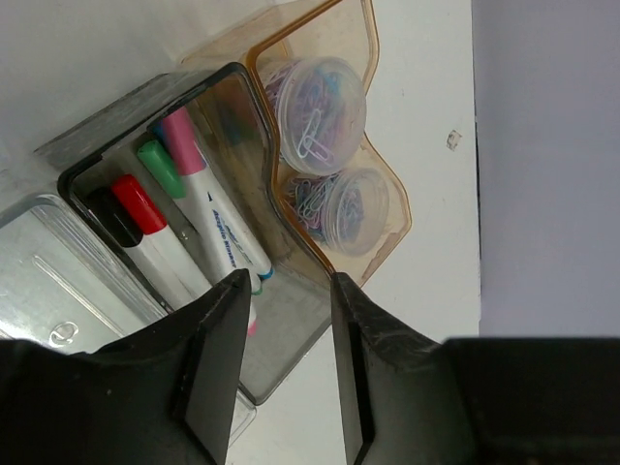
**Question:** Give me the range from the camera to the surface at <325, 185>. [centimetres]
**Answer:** Approximately 23.7 centimetres.

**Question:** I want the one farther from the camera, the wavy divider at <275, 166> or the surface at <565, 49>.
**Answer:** The surface at <565, 49>.

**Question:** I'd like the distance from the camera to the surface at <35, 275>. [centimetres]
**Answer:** Approximately 17.2 centimetres.

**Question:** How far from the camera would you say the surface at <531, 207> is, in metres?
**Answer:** Approximately 0.523 metres.

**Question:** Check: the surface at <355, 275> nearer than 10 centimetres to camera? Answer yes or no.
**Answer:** No.

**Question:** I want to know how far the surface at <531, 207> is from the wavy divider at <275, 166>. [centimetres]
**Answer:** Approximately 47.3 centimetres.

